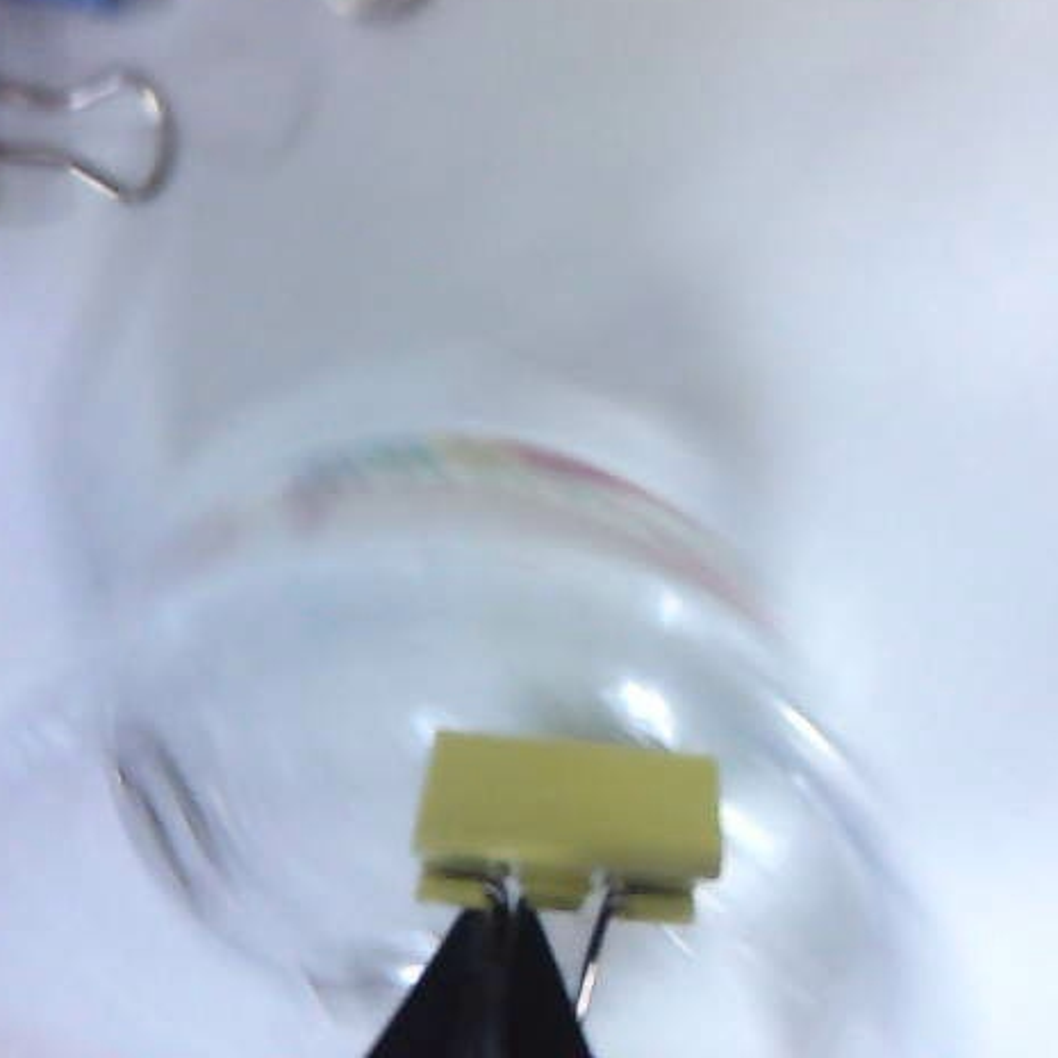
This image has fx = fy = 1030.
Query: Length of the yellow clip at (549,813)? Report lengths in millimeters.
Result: Approx. 28 millimeters.
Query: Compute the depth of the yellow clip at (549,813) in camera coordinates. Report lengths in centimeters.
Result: Approx. 9.6 centimeters.
